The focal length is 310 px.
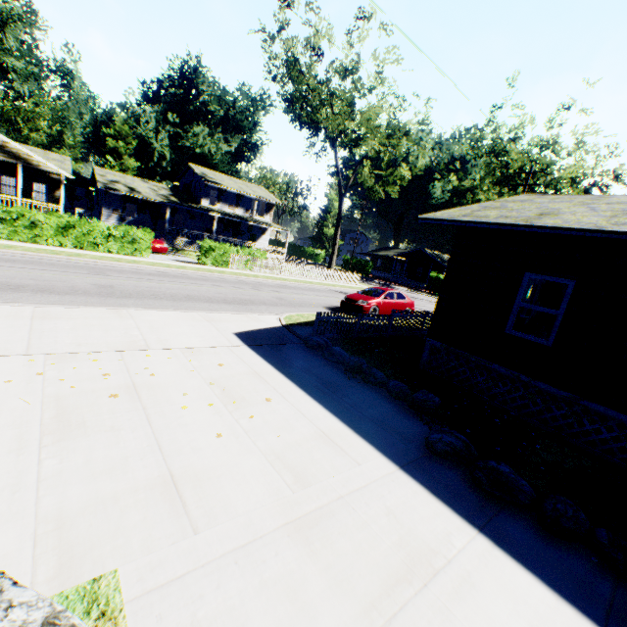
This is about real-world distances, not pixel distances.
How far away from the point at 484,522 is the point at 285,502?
2.70 metres

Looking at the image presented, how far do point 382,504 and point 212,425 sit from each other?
2.78 m

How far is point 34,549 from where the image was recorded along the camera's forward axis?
2.78 meters

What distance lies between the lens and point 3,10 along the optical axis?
1460 inches

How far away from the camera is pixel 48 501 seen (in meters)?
3.24

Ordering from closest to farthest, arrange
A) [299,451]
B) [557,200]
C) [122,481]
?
[122,481] < [299,451] < [557,200]

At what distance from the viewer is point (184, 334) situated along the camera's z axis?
8656 mm

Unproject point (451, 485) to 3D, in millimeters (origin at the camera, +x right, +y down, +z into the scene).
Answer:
(2113, 2639, 4812)

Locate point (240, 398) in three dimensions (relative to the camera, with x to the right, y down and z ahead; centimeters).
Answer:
(-140, 163, 603)

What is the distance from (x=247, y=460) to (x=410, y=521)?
7.47ft

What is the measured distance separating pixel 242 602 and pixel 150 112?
216 ft

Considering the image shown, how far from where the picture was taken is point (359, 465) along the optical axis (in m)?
4.81

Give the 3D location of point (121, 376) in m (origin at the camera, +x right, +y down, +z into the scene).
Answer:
(-3.60, 1.19, 5.90)

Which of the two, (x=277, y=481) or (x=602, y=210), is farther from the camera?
(x=602, y=210)

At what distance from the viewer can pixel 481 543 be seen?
3863mm

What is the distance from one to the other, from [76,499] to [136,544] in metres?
0.91

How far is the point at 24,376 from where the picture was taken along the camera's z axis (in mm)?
5258

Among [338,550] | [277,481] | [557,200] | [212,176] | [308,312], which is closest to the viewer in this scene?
[338,550]

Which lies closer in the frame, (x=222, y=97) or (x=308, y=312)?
(x=308, y=312)

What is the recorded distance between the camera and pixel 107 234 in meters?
19.3

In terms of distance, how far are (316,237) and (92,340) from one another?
6530 centimetres

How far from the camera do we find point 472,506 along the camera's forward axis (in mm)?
4469

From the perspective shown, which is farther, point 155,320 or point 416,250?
point 416,250
